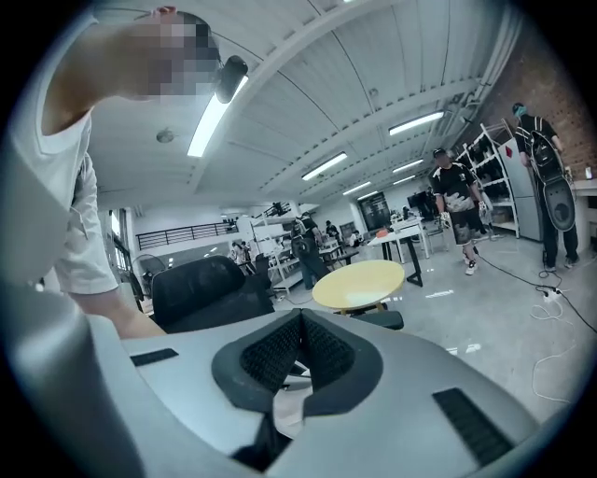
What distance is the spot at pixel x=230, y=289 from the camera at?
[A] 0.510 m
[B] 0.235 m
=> A
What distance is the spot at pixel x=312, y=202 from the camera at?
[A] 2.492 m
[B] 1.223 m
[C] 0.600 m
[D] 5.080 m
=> D
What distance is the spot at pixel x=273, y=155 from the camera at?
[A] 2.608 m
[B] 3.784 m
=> A
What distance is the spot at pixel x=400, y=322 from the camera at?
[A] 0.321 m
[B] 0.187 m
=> A
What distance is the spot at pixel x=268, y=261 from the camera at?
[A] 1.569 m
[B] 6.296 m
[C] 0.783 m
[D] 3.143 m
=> D
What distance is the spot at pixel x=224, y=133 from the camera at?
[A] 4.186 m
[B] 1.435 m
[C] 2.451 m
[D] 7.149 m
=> B
